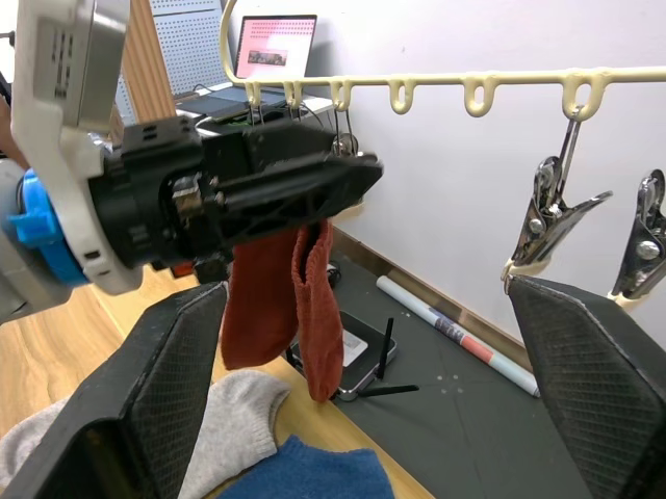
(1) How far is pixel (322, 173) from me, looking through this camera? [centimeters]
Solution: About 16.1 centimeters.
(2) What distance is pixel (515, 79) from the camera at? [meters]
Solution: Roughly 0.159 meters from the viewpoint.
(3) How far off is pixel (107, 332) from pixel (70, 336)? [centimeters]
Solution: Roughly 4.0 centimeters.
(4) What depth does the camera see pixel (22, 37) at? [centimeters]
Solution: Approximately 11.5 centimeters.
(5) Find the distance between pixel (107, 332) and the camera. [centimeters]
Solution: Close to 43.1 centimeters.
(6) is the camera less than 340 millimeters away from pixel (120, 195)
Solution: Yes
